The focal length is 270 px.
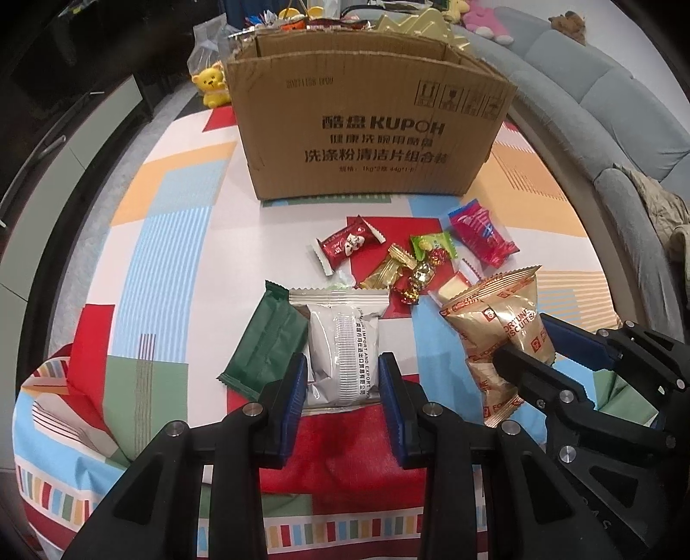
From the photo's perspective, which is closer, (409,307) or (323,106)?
(323,106)

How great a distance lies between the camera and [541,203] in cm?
28.6

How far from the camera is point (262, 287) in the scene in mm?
219

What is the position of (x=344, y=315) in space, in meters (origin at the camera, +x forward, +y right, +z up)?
(0.118, 0.001, -0.010)

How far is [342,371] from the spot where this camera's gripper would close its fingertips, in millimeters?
23

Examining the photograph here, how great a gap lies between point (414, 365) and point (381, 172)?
0.174 metres

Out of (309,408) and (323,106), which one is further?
(323,106)

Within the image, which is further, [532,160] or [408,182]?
[532,160]

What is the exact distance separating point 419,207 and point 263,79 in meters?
0.195

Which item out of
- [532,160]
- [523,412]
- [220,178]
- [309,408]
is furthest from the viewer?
[532,160]

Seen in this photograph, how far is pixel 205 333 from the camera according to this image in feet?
0.659

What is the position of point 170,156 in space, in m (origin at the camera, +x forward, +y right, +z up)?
(0.298, -0.258, 0.205)

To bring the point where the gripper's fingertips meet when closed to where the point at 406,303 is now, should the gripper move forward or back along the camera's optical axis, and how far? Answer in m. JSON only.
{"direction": "forward", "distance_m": 0.080}

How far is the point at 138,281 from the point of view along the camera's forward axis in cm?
21.7

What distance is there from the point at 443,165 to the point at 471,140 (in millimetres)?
39

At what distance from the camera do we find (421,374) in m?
0.194

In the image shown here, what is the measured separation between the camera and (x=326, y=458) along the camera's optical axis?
0.546 ft

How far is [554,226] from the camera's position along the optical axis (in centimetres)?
27.0

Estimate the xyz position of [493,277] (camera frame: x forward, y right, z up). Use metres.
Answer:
(0.126, 0.081, 0.008)

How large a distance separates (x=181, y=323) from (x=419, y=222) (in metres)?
0.245

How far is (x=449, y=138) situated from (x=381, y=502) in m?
0.304

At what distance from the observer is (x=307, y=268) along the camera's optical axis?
0.747 ft

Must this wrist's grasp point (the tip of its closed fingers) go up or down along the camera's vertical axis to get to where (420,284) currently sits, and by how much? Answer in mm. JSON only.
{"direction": "up", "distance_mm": 42}

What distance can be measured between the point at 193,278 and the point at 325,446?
0.609 feet

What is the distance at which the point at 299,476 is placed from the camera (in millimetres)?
160

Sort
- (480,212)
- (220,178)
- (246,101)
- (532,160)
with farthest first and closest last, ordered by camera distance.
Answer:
(532,160) → (220,178) → (480,212) → (246,101)

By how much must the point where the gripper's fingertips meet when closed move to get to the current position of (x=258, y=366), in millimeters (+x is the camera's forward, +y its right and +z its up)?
(53, -61, -20)
